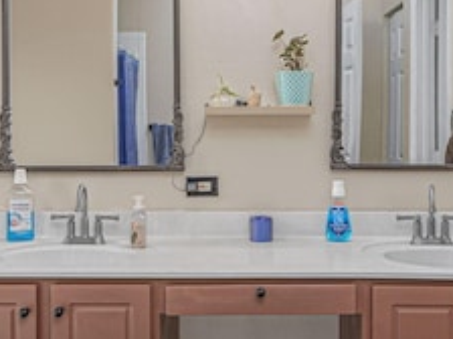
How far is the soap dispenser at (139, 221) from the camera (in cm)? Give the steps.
Edge pixels: (138, 195), (138, 248)
Physical size: about 19.2 cm
Size in the image = 248 - 195 = 53 px
Focal length: about 780 px
Distance = focal length * physical size / size in the image = 780 * 19.2 / 53 = 282.6 cm
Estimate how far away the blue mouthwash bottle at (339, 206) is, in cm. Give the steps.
Edge pixels: (339, 179), (339, 242)
Physical size: about 23.3 cm
Size in the image = 242 - 179 = 63 px
Distance = focal length * physical size / size in the image = 780 * 23.3 / 63 = 288.5 cm
